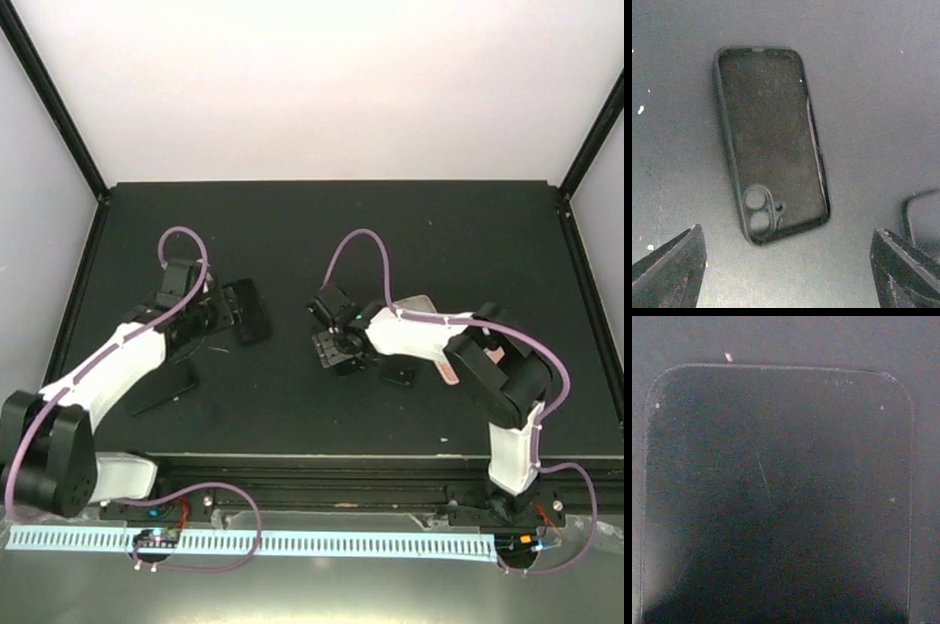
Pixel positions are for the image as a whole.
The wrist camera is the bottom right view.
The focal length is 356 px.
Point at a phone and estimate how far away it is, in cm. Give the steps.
Position in the image: (776, 512)
Edges: (641, 547), (910, 557)
Size in the image = √((910 − 641)² + (557 − 547)²) = 269 px
Actual size ≈ 7.2 cm
Depth = focal length × actual size ÷ size in the image = 356 × 7.2 ÷ 269 = 9.5 cm
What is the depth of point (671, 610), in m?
0.092
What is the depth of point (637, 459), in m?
0.096
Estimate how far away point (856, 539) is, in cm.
9.4
